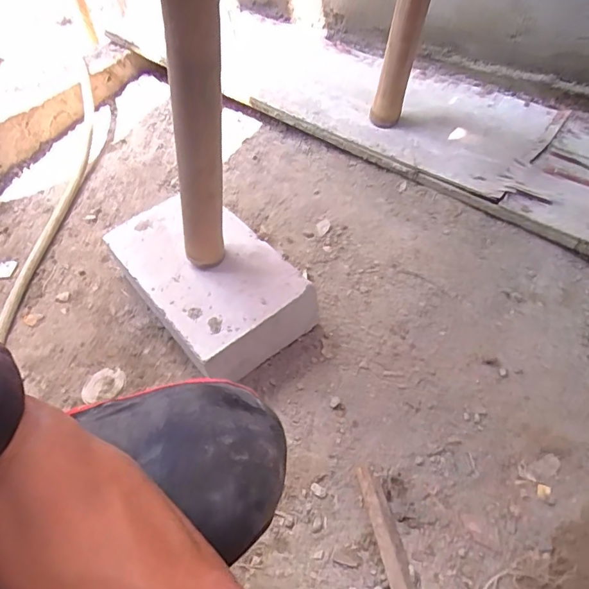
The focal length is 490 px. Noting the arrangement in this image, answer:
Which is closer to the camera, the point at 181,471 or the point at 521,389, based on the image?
the point at 181,471

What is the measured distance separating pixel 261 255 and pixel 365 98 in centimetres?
50.9

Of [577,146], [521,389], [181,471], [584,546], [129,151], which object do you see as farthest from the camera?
[129,151]

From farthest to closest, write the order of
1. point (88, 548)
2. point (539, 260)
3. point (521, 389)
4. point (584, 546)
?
point (539, 260)
point (521, 389)
point (584, 546)
point (88, 548)

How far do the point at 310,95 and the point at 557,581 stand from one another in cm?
102.8

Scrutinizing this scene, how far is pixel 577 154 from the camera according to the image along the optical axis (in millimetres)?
880

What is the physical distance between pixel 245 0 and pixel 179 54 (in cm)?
97.2

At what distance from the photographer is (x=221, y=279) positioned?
73.7cm

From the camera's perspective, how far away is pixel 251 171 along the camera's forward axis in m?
1.032

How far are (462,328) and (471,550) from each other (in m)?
0.321

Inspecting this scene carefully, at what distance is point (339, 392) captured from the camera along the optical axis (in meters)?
0.712

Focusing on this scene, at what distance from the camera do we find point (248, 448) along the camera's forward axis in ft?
1.023

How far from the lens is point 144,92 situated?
4.239ft

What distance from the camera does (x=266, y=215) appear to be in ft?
3.161

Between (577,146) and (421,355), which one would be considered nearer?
(421,355)

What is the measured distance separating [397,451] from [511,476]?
144 millimetres

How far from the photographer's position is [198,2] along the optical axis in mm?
460

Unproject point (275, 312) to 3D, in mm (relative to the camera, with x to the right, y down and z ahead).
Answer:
(-27, 26, 681)

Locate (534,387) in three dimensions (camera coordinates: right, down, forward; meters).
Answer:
(0.342, 0.133, 0.693)

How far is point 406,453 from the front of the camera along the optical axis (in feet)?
2.129

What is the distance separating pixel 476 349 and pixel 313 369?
0.813ft

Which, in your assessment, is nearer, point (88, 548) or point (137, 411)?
point (88, 548)

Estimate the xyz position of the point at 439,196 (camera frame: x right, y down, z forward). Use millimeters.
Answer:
(266, -181, 891)
